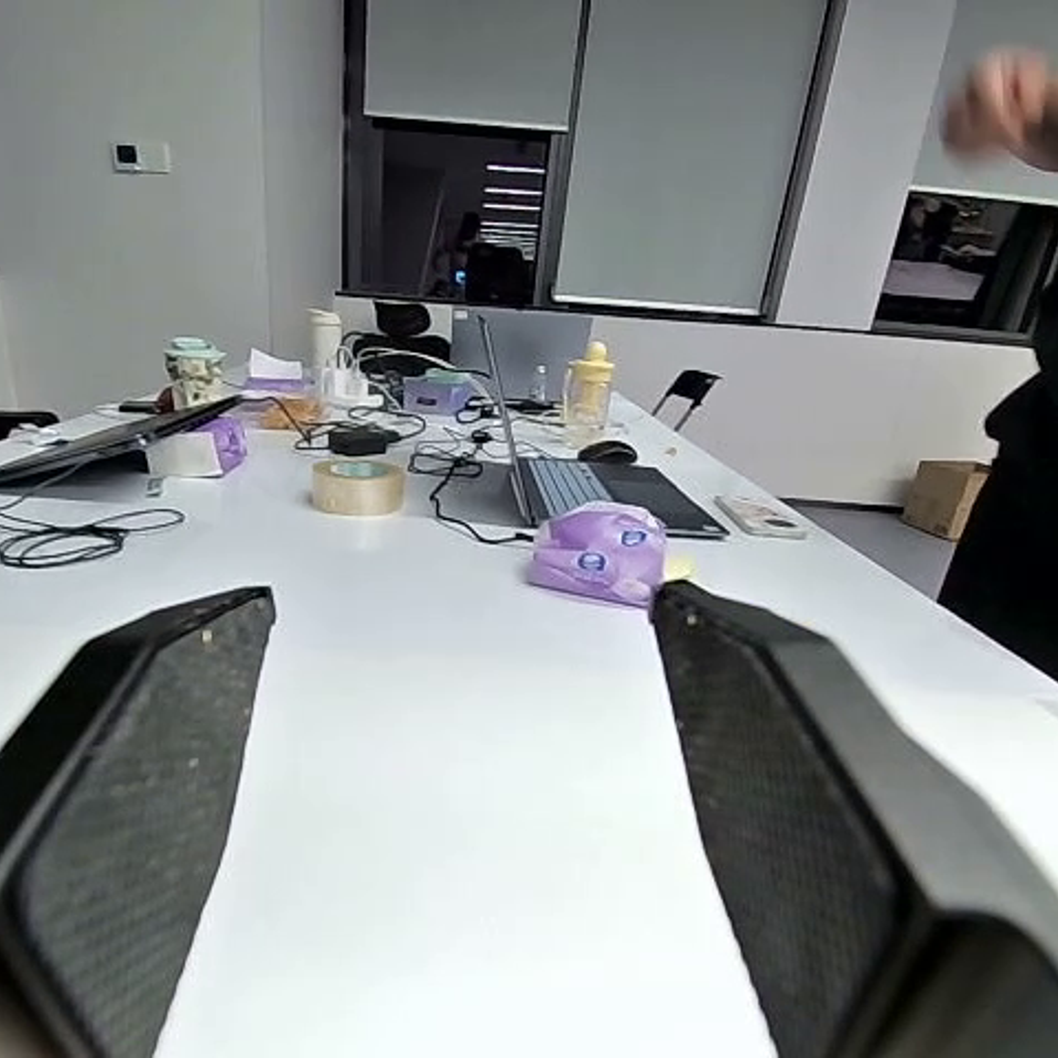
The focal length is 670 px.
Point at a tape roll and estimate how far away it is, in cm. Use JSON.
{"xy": [349, 486], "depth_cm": 76.4}
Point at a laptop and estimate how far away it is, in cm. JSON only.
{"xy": [549, 486], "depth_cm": 89.3}
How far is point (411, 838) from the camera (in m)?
0.324
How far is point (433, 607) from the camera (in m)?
0.567
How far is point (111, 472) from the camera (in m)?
0.853
